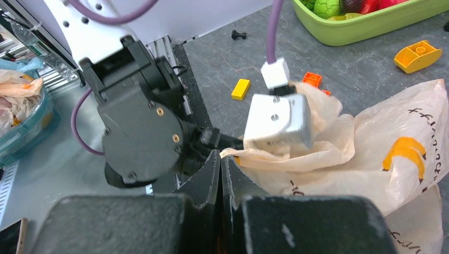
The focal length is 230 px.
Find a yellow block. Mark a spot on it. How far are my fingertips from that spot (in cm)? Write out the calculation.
Where the fingertips would meet: pixel (221, 154), depth ≈ 14.9 cm
Yellow block: pixel (240, 89), depth ≈ 50.5 cm
Forward = object depth - fingertip depth = 50.5 - 14.9 = 35.6 cm
Right of the fingertips ≈ 3.9 cm
Down from the fingertips ≈ -10.2 cm
Distance = sqrt(forward^2 + right^2 + down^2) = sqrt(35.6^2 + 3.9^2 + (-10.2)^2) = 37.2 cm
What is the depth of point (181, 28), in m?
0.736
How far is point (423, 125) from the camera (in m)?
0.212
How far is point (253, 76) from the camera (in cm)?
53.2
